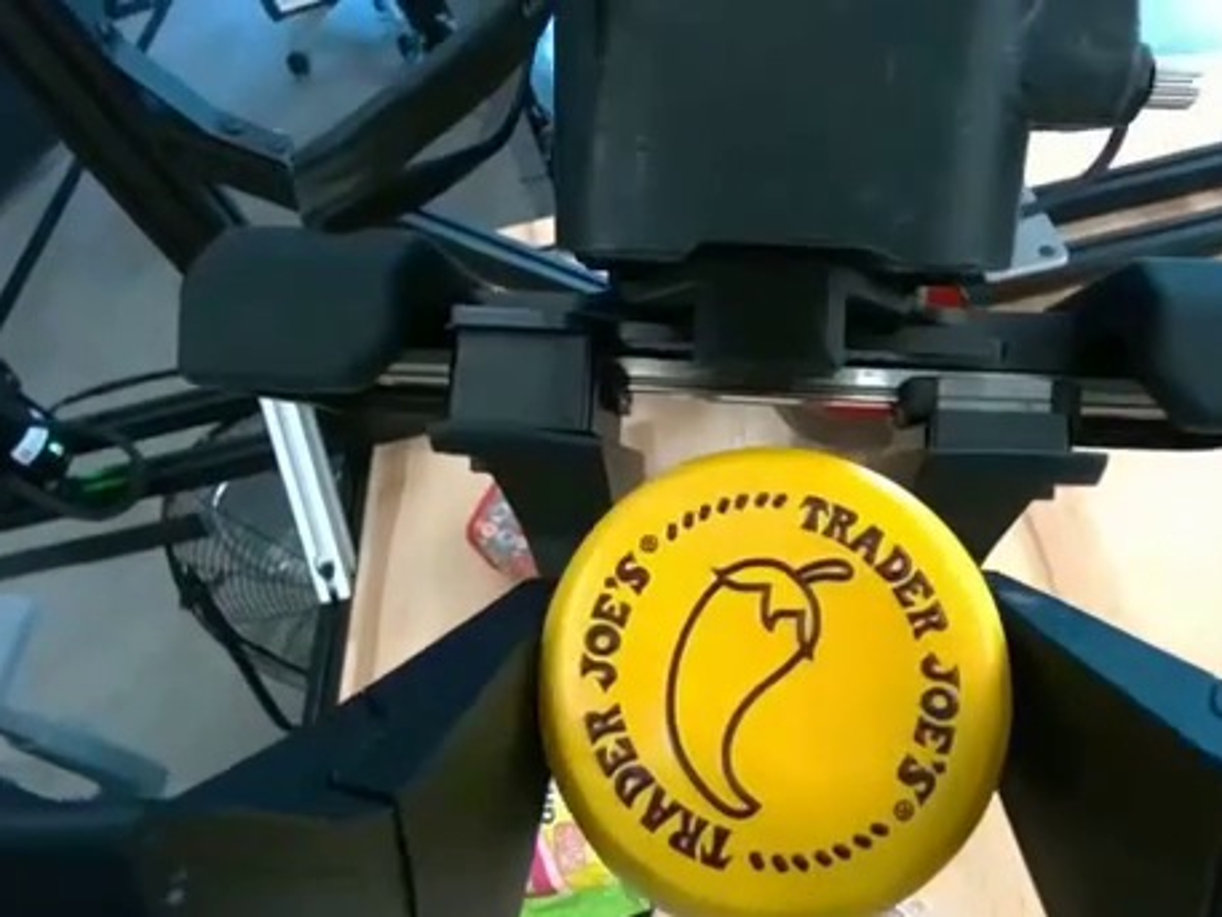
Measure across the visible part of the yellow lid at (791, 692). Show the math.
True size ≈ 4.6 cm
Endpoints: (541, 692), (1009, 692)
Apparent size = 1009 − 541 = 468 px
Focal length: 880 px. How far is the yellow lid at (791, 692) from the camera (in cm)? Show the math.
Depth = focal length × true size / apparent size = 880 × 4.6 / 468 = 8.6 cm
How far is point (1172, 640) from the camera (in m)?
0.39
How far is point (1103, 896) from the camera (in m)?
0.08
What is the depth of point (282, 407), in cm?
50.3
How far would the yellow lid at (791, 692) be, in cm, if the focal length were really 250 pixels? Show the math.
Depth = focal length × true size / apparent size = 250 × 4.6 / 468 = 2.5 cm
